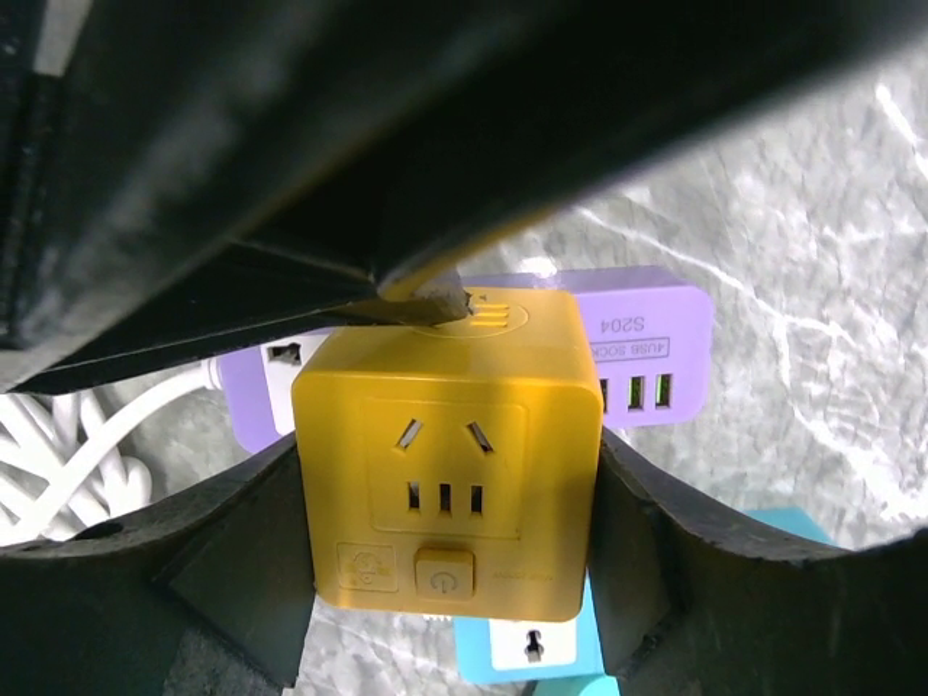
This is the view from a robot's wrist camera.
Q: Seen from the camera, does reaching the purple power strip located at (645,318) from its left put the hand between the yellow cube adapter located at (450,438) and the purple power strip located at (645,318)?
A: yes
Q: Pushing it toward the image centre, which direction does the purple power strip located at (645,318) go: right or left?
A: left
